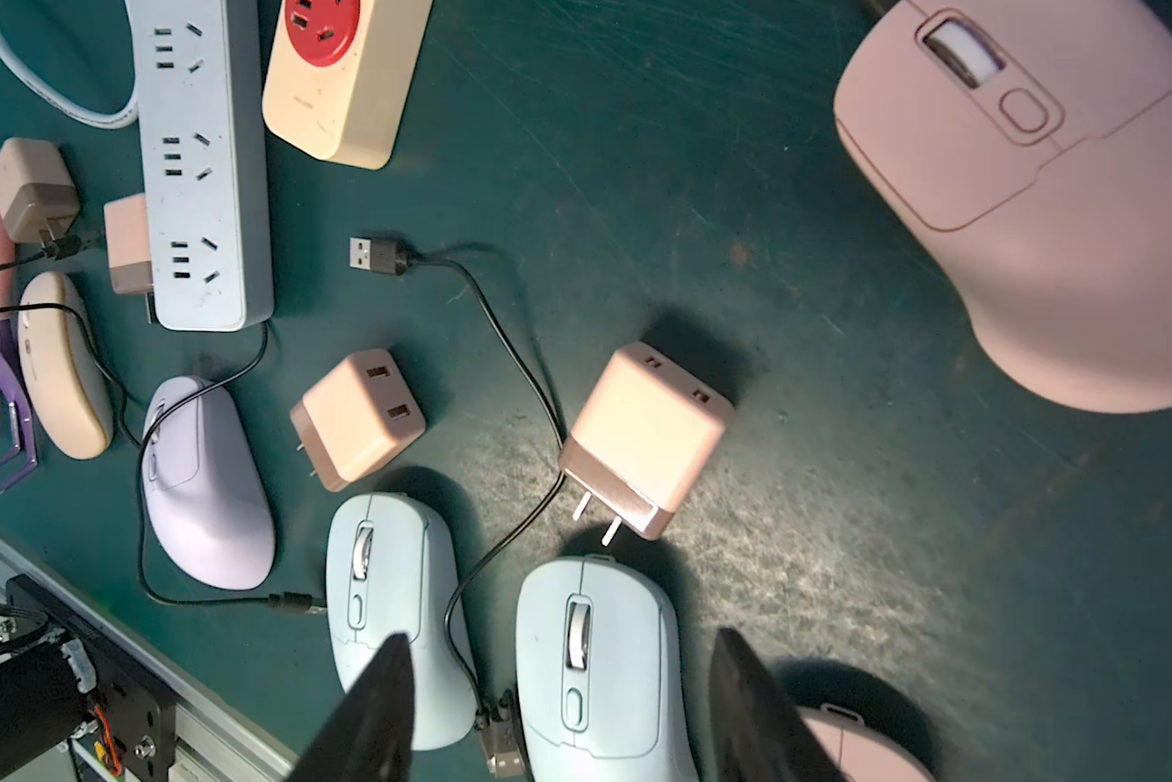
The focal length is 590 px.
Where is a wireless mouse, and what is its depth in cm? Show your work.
Location: (206, 501)
Opposite edges: (174, 411), (235, 588)
Size in the image = √((235 - 174)² + (588 - 411)²) = 187 px
True size ≈ 9.0 cm
Depth = focal length · true size / size in the image = 590 · 9.0 / 187 = 28.4 cm
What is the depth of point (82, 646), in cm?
40.7
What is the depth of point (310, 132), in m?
0.23
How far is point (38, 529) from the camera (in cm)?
44.2
